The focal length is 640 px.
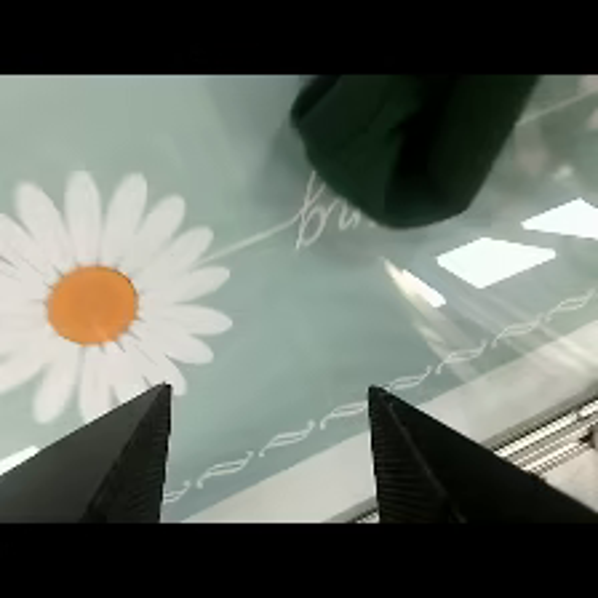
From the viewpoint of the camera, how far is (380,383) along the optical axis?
1.153 feet

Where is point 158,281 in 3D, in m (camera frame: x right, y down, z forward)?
(-0.055, -0.013, 0.295)

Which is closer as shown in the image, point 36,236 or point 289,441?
point 36,236

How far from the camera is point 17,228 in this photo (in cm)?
26.8

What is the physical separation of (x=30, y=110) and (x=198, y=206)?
0.258 ft

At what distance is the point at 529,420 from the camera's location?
0.399 m

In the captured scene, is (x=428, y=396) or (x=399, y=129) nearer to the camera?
(x=399, y=129)

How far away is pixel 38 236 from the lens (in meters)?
0.271

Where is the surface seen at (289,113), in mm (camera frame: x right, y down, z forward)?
(5, -89, 290)

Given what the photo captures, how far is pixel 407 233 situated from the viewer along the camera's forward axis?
1.067ft

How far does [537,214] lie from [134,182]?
0.212 m

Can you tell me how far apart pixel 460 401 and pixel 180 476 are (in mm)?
166

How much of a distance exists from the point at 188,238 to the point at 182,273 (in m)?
0.017

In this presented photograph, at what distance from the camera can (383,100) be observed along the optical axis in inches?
11.05

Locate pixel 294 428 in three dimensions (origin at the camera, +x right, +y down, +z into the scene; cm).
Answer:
(0.9, 6.4, 34.6)

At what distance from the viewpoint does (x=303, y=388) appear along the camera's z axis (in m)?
0.339

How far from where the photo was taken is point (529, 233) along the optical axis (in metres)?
0.347

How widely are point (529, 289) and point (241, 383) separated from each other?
171 mm

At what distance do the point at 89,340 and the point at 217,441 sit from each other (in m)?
0.088

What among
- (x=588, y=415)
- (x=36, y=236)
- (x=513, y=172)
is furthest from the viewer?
(x=588, y=415)

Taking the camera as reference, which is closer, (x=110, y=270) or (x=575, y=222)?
(x=110, y=270)

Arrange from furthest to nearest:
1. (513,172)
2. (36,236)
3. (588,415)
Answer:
(588,415) → (513,172) → (36,236)

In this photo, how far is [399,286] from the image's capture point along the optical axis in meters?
0.334
